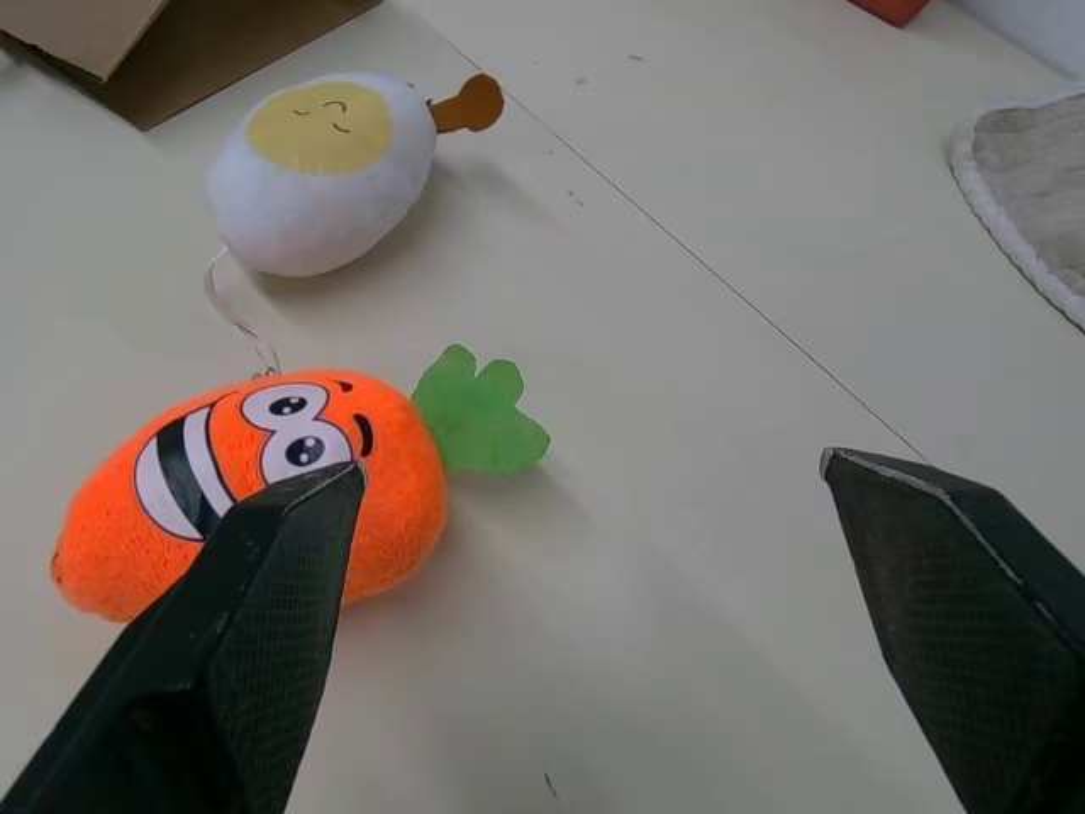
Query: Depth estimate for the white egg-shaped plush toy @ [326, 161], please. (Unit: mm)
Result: Approximately 226mm.
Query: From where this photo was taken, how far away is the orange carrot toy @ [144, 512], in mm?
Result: Approximately 154mm.
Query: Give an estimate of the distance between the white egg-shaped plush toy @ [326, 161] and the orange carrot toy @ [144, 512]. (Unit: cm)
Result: Approximately 13.1cm.
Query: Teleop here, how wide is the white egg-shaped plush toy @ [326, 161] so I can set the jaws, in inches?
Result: Approximately 2.3in.
